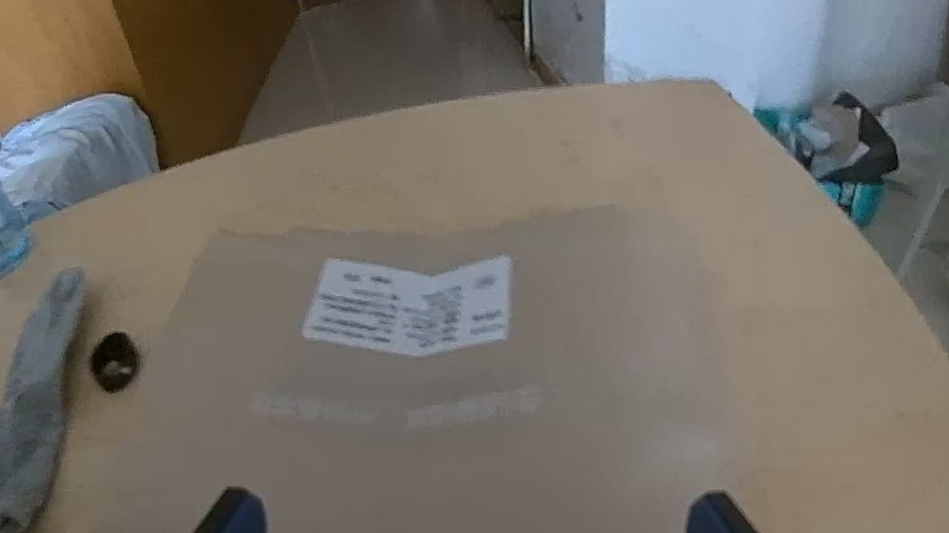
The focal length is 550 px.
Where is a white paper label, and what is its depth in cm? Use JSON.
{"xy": [412, 304], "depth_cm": 21.0}
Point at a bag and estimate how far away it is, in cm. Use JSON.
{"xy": [439, 451], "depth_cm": 17.2}
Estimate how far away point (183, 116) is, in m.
1.447
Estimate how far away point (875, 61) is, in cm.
124.9
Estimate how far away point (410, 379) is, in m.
0.189
